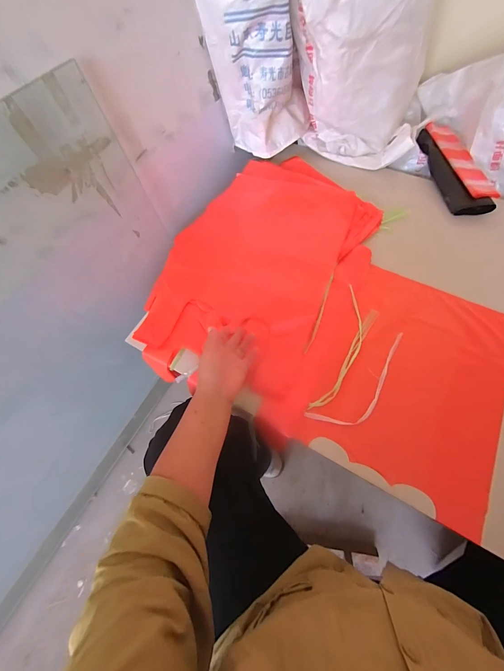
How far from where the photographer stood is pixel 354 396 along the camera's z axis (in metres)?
0.52

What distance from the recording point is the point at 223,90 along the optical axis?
64.9 cm

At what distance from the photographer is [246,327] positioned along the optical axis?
565 millimetres

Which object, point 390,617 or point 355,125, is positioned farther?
point 355,125

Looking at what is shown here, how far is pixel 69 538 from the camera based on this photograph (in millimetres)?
829

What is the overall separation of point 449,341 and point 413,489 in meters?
0.30

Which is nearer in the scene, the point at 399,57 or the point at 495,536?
the point at 495,536

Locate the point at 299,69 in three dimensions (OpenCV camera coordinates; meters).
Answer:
(0.124, -0.689, 0.669)

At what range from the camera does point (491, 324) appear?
551mm

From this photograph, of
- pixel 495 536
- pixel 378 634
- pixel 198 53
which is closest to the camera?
pixel 378 634

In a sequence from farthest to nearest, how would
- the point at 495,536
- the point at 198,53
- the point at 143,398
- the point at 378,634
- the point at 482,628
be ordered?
the point at 143,398, the point at 198,53, the point at 495,536, the point at 482,628, the point at 378,634

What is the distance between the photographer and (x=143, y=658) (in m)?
0.23

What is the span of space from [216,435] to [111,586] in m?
0.18

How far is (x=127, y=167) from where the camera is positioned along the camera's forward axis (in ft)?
1.73

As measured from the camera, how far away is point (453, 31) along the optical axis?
0.70 metres

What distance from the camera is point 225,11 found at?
496 mm

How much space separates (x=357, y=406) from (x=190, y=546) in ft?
1.12

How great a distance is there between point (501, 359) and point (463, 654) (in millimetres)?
468

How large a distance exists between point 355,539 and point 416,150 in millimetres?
1111

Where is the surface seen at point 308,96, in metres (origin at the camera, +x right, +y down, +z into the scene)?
(0.147, -0.615, 0.666)

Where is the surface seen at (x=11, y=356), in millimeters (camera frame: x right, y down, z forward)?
(-504, 42, 599)

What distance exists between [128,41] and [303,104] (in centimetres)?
46.9

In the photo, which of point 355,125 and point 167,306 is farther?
point 355,125
